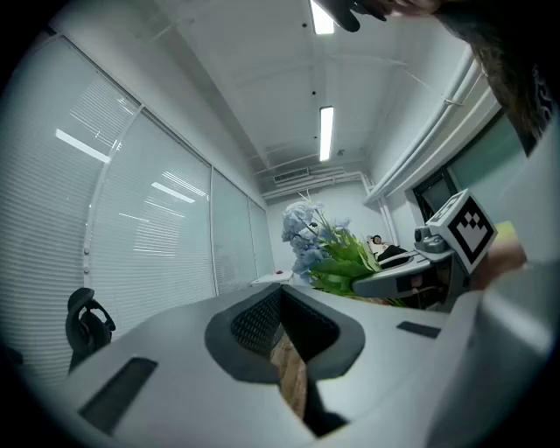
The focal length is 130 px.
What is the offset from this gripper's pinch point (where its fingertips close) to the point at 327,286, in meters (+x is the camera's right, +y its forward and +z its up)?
(0.065, 0.070, -0.045)

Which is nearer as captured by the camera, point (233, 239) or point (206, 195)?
point (206, 195)

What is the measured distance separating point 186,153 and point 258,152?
1.747 m

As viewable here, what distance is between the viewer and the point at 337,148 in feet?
8.626

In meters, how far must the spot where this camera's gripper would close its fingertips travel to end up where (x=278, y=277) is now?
2.009

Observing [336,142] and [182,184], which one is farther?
[336,142]

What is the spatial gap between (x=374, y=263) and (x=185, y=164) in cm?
157.3

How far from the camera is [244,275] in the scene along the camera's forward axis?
178.2 cm

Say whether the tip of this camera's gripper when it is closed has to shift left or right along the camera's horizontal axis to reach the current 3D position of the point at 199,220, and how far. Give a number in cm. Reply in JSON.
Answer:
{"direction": "left", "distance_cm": 81.0}

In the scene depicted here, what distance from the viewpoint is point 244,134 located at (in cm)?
228.1

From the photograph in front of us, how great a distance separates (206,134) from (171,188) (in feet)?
3.494

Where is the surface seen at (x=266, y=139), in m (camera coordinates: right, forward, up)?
(-0.258, 2.396, 1.652)

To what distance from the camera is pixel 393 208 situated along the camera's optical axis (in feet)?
8.191

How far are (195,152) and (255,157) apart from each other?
5.322ft

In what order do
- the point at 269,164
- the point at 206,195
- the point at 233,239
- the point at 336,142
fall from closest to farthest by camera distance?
the point at 206,195 < the point at 233,239 < the point at 336,142 < the point at 269,164

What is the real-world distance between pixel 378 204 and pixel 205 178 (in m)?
3.663

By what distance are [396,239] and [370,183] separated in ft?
4.909

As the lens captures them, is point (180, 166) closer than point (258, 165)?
Yes

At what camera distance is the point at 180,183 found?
40.75 inches

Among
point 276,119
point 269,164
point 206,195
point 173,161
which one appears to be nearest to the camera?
point 173,161

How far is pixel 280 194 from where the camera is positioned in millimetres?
3440

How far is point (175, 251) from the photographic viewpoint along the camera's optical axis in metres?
0.876

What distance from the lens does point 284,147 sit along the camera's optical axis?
8.394ft

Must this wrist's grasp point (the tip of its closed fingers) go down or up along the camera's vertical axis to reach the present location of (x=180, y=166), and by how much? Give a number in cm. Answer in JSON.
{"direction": "up", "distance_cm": 58.4}

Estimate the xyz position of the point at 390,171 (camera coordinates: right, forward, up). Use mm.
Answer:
(1930, 1803, 878)

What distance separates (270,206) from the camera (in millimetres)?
3676

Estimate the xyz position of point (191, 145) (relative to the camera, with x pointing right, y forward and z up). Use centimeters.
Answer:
(-96.1, 116.6, 83.1)
